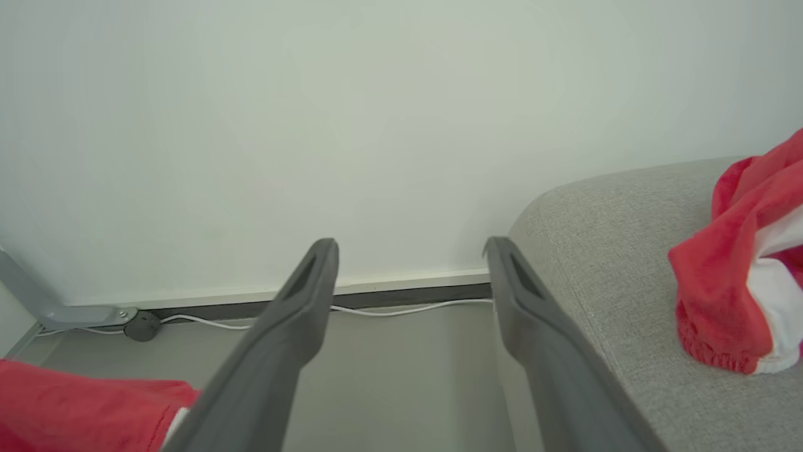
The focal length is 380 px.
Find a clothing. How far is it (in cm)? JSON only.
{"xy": [783, 268], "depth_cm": 16.1}
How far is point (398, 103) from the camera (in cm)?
48.3
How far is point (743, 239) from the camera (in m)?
0.157
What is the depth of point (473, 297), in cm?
64.8
